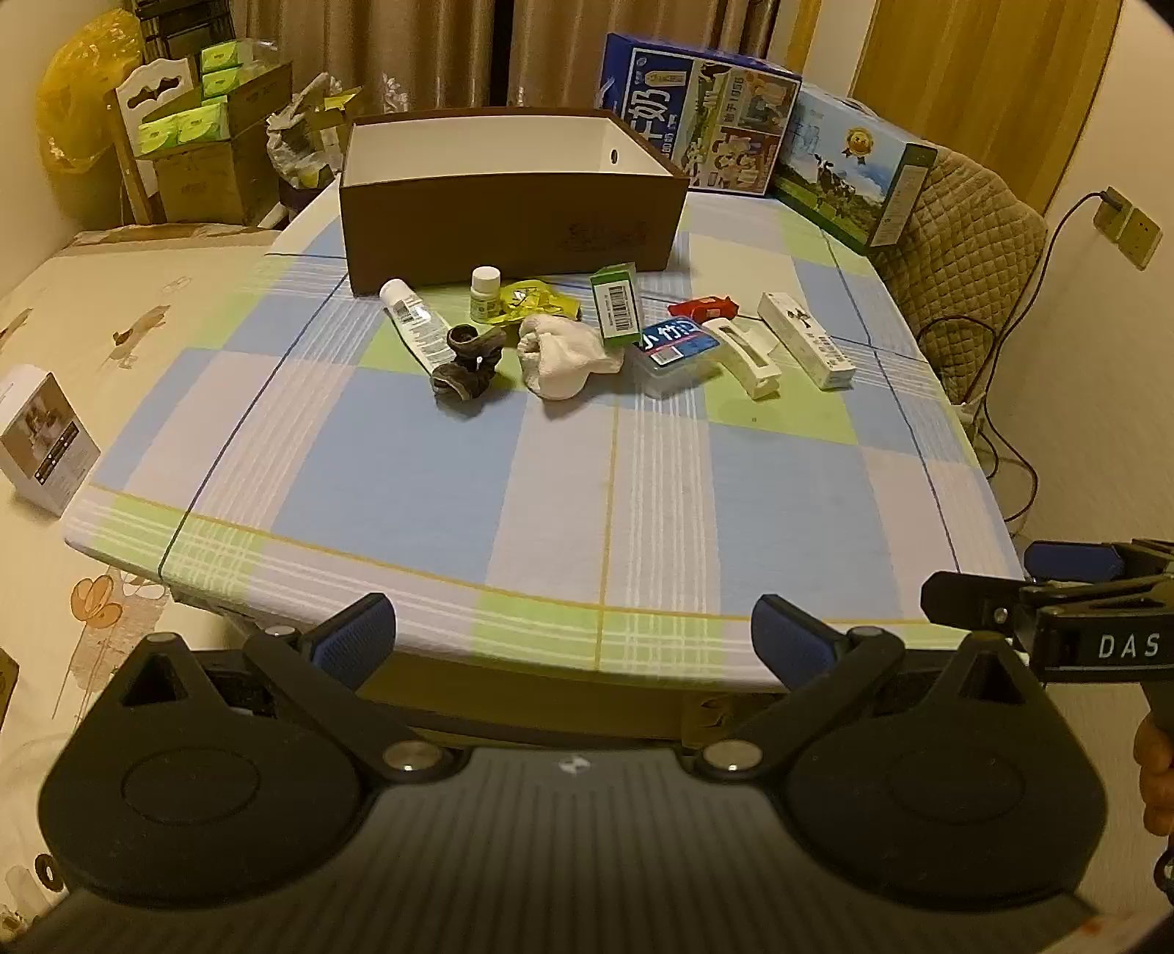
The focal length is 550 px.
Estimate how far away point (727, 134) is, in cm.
68.2
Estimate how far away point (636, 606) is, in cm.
32.3
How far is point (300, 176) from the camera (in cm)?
109.1
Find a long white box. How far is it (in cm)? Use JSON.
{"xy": [805, 338], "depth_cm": 49.9}
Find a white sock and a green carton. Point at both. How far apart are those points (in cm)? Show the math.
White sock: pixel (565, 357), depth ≈ 39.6 cm
Green carton: pixel (614, 303), depth ≈ 39.7 cm
Gap across the image ≈ 5.6 cm
Depth gap = 39.7 - 39.6 = 0.1 cm
Straight-line distance = sqrt(gap across the image^2 + depth gap^2) = sqrt(5.6^2 + 0.1^2) = 5.6 cm
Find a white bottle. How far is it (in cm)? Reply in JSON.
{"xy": [485, 293], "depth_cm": 46.4}
